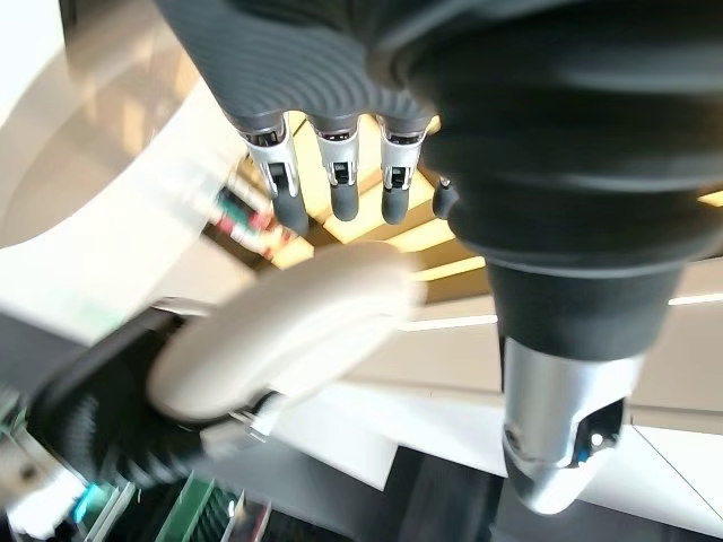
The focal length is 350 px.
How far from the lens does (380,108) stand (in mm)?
96

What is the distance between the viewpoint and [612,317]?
80 millimetres

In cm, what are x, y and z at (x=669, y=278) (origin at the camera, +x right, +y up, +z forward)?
(6.3, 0.3, 7.5)

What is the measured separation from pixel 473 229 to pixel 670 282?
0.04 meters

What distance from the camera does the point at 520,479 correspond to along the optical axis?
143 millimetres

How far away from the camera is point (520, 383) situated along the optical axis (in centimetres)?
10.7

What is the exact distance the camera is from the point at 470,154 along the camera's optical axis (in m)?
0.06

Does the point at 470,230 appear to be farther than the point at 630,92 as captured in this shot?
Yes

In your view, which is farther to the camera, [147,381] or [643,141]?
[147,381]

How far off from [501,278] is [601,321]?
0.94 inches

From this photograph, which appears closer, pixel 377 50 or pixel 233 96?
pixel 377 50

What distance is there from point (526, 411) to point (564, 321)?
0.144ft

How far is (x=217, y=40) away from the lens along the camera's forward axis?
0.235 ft

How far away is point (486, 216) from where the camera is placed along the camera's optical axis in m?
0.07

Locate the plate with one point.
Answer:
(284, 332)

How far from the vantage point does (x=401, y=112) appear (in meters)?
0.10

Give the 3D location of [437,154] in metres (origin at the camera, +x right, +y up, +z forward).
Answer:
(0.013, 0.026, 0.067)

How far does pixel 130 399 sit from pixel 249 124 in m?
0.21
